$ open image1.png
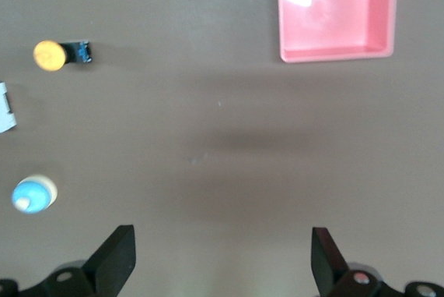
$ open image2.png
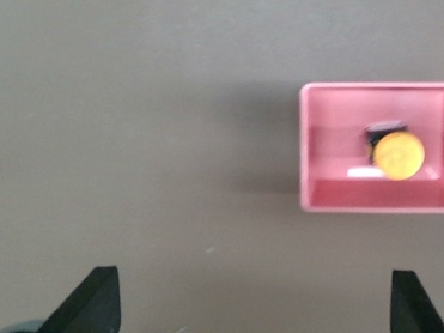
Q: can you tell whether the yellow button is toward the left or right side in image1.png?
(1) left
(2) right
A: (1) left
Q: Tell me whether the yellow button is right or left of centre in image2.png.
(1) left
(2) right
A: (2) right
